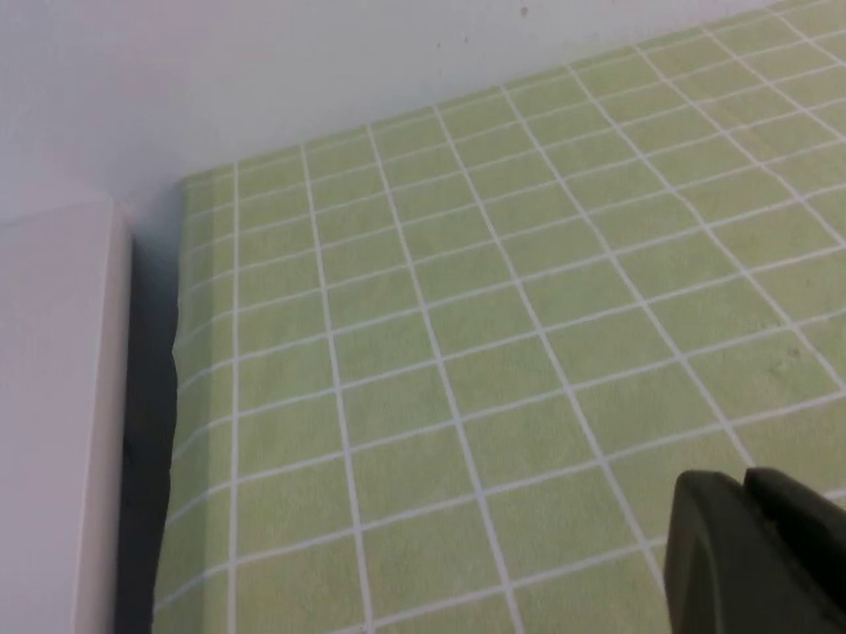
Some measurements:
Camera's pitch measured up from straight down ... 51 deg
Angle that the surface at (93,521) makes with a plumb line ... 12 deg
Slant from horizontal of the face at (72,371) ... 1 deg
